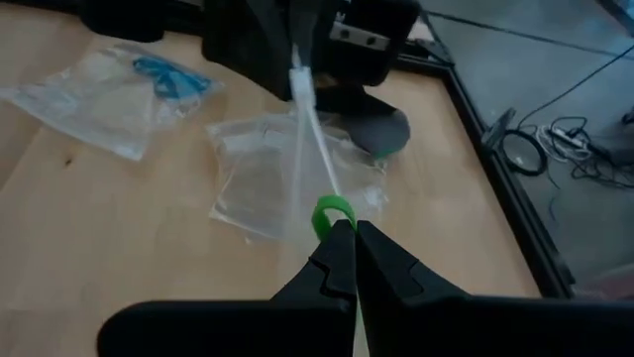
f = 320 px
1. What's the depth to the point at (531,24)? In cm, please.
That's 291.3 centimetres.
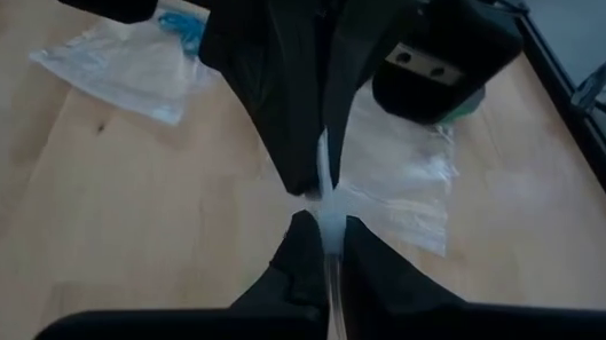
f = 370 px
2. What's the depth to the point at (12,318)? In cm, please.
That's 21.8 centimetres.
